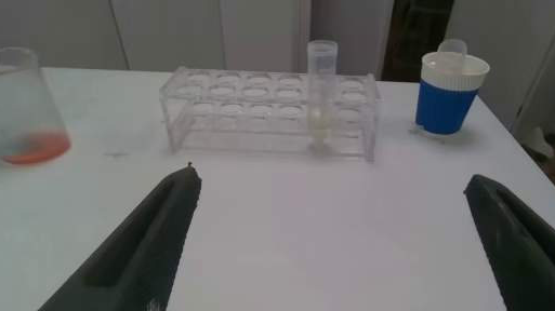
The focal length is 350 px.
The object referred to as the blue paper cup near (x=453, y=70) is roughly 10 cm long.
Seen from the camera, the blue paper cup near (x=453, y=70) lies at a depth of 40 cm.
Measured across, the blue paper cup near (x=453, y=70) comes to 6 cm.
